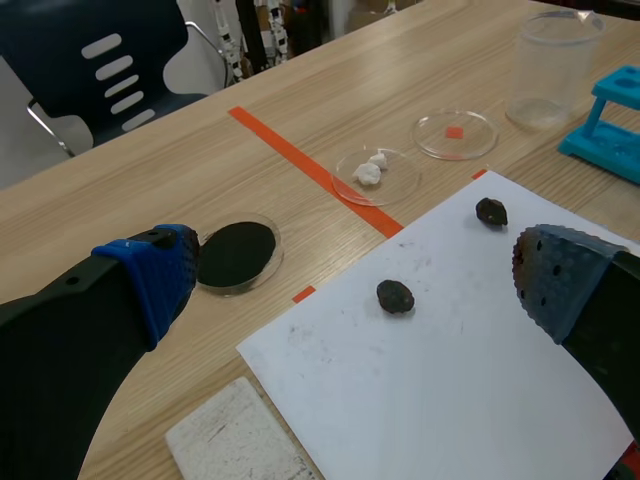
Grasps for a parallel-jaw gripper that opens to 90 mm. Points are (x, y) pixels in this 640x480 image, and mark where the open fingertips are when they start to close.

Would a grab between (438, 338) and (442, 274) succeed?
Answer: No

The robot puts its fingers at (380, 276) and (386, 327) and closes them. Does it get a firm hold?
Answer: Yes

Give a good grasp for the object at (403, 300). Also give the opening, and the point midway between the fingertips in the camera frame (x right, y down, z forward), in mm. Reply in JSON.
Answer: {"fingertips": [[364, 298], [426, 301]], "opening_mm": 48, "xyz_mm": [56, 42, 309]}

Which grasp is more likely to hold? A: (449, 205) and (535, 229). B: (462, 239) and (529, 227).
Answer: A

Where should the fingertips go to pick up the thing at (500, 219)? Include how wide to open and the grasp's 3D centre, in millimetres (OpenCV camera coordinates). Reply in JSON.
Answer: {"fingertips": [[462, 212], [519, 224]], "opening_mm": 49, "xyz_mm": [150, -26, 352]}

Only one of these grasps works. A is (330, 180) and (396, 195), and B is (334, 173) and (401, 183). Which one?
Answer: B

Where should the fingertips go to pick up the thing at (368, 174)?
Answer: [[343, 180], [390, 177]]

